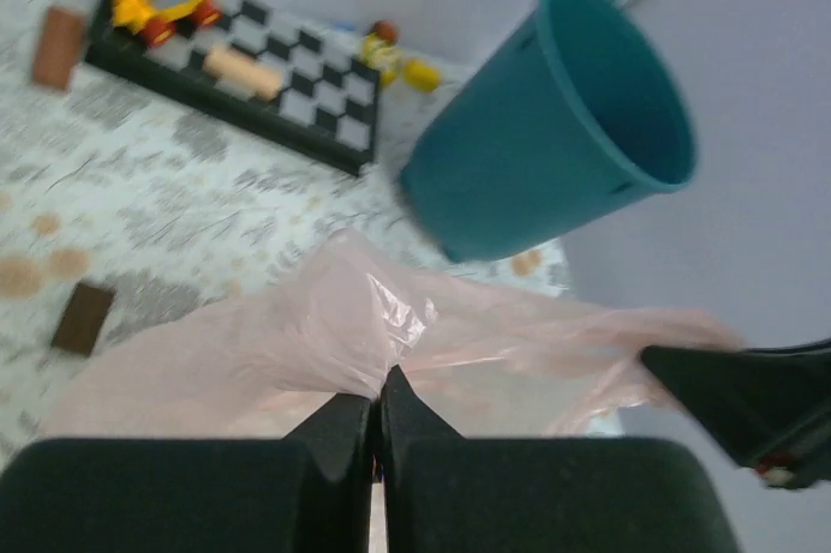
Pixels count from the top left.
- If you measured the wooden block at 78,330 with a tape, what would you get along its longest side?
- In real life, the wooden block at 78,330 is about 5.6 centimetres long.
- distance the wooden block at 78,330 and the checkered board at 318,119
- Measured in 3D, the distance from the wooden block at 78,330 to the checkered board at 318,119 is 33.9 centimetres.
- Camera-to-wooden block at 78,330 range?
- From where the picture was taken, the wooden block at 78,330 is about 41.3 centimetres away.
